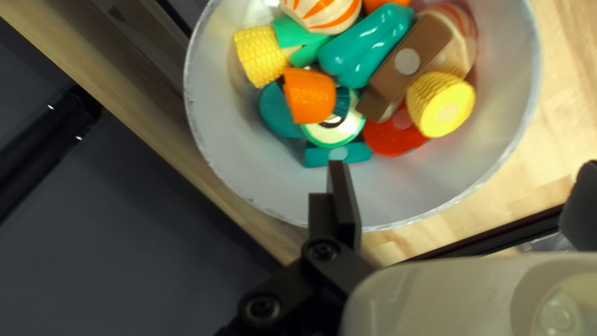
* **the point at (95, 2) camera range:** 353mm.
* **the point at (416, 290) depth:** 72mm.
* **more distant: the point at (485, 8) or the point at (88, 305):** The point at (88, 305).
